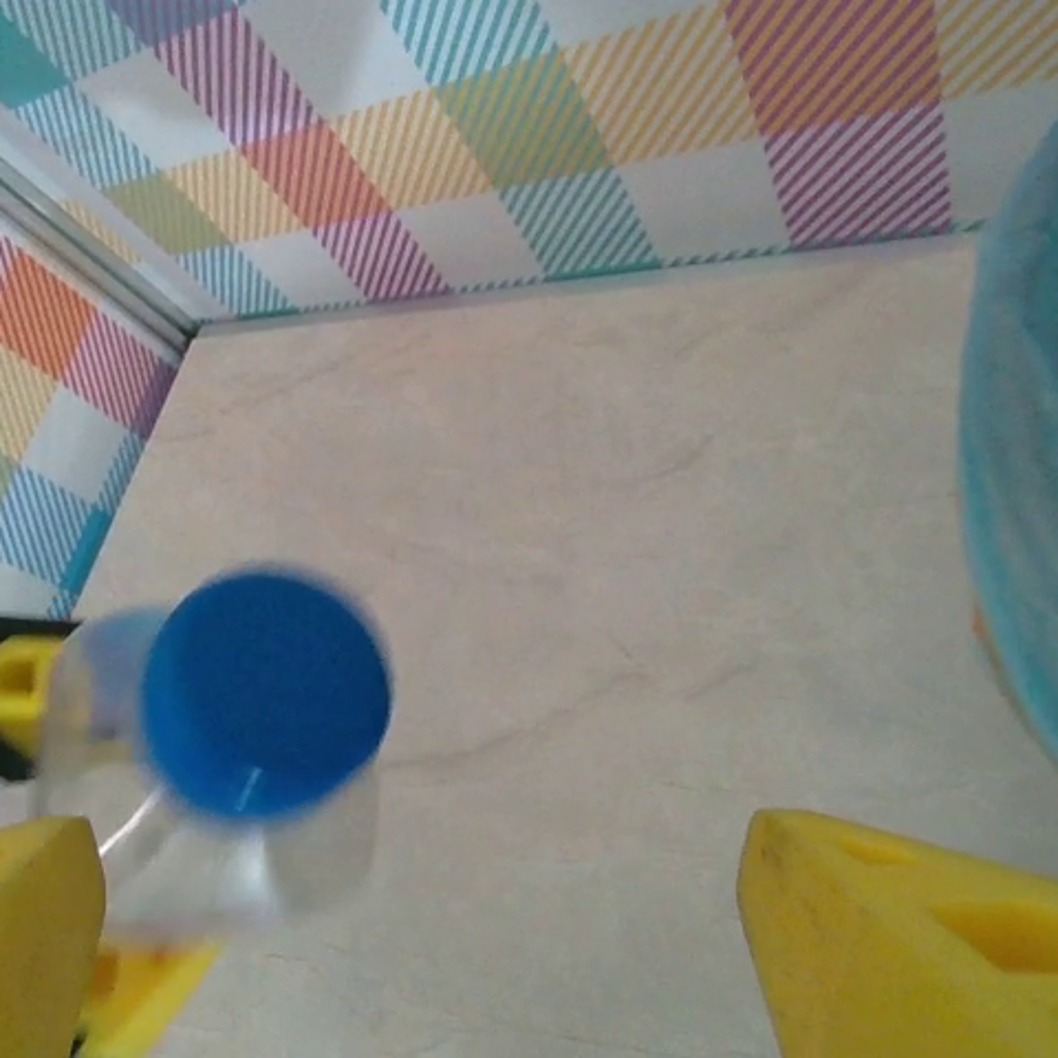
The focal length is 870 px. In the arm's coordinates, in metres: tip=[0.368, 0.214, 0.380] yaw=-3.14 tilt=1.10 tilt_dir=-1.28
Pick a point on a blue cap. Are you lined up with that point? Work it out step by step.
Blue cap: at (265, 695)
Spot straight below the gripper: (845, 1021)
Gap right in the image ≈ -0.015 m
Gap up in the image ≈ 0.019 m
Image right, in the arm's axes = (cos(yaw), sin(yaw)) = (cos(-3.14), sin(-3.14)) = (-1.000, -0.002)
Image up, in the arm's axes = (-sin(yaw), cos(yaw)) = (0.002, -1.000)
Move = gap right × image right + gap up × image up = -0.015 × (-1.000, -0.002) + 0.019 × (0.002, -1.000) = (0.015, -0.019) m
Goal = tip + move = (0.368, 0.214) + (0.015, -0.019) = (0.383, 0.195) m
Length of the move = √(0.015² + (-0.019)²) = 0.024 m
Lined up (within 0.02 m)? 0.024 ≥ 0.02, so no
